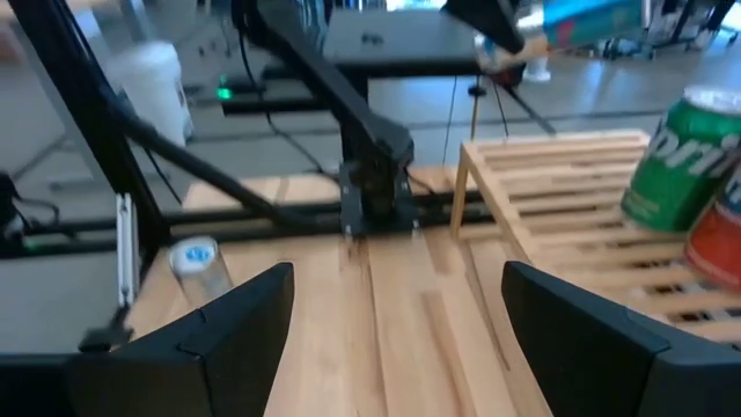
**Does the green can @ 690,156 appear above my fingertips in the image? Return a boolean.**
true

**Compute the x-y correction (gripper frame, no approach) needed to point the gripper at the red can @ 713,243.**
264 mm to the right, then 72 mm down

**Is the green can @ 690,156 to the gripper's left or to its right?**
right

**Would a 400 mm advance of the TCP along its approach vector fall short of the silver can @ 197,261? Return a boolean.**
false

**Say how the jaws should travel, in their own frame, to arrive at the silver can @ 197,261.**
188 mm to the left, then 131 mm down, then 251 mm forward

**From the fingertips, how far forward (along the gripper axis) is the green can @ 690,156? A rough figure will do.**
approximately 201 mm

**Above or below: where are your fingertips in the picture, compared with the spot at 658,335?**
above

